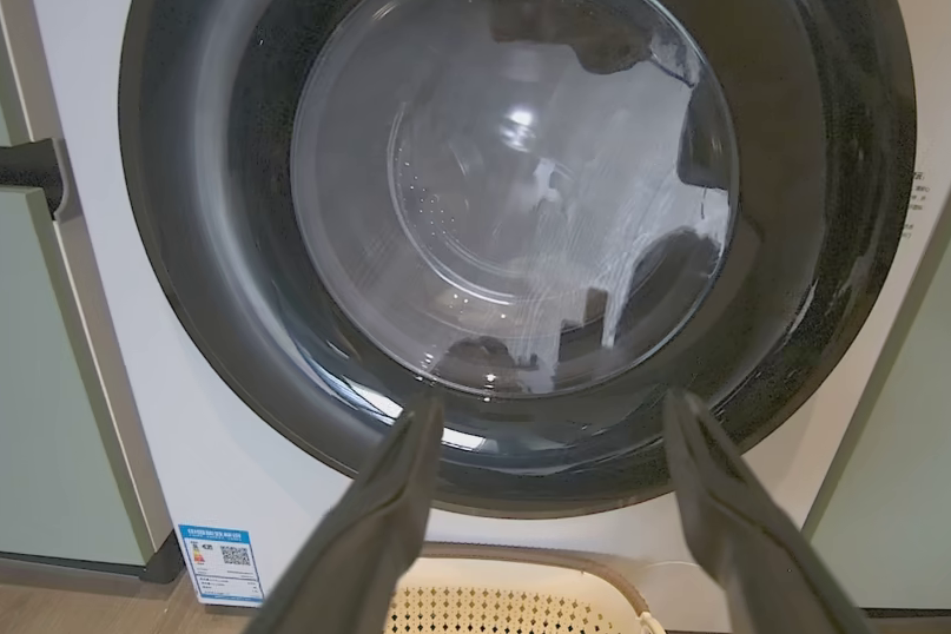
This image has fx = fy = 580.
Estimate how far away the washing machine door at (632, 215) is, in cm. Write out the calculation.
Real span ≈ 46.2 cm
Edges: (136, 215), (904, 215)
Span in the image = 904 - 136 = 768 px
Depth = focal length × real span / span in the image = 580 × 46.2 / 768 = 34.9 cm
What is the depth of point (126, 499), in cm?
51.7
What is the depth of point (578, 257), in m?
0.414
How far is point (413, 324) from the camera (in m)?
0.443
